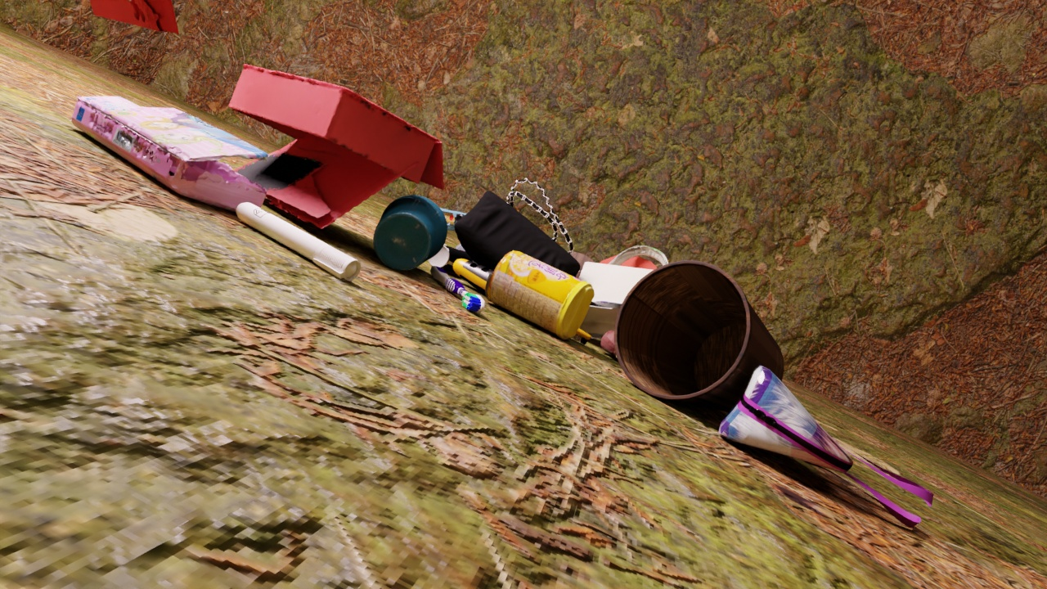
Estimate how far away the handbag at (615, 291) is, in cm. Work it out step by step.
Endpoints: (649, 246), (581, 330)
Physical size ≈ 13.8 cm
Size in the image = sqrt((649 - 581)^2 + (330 - 246)^2) = 108 px
Focal length ≈ 750 px
Distance = focal length * physical size / size in the image = 750 * 13.8 / 108 = 95.8 cm
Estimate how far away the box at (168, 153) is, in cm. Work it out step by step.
Endpoints: (75, 103), (266, 194)
Physical size ≈ 19.2 cm
Size in the image = sqrt((266 - 75)^2 + (194 - 103)^2) = 212 px
Distance = focal length * physical size / size in the image = 750 * 19.2 / 212 = 67.9 cm
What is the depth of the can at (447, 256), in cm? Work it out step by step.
Endpoints: (427, 261), (463, 248)
Physical size ≈ 5.0 cm
Size in the image = sqrt((463 - 427)^2 + (261 - 248)^2) = 38 px
Distance = focal length * physical size / size in the image = 750 * 5.0 / 38 = 98.7 cm
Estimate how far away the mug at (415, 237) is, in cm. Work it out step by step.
Endpoints: (409, 195), (409, 270)
Physical size ≈ 8.1 cm
Size in the image = 270 - 195 = 75 px
Distance = focal length * physical size / size in the image = 750 * 8.1 / 75 = 81.0 cm
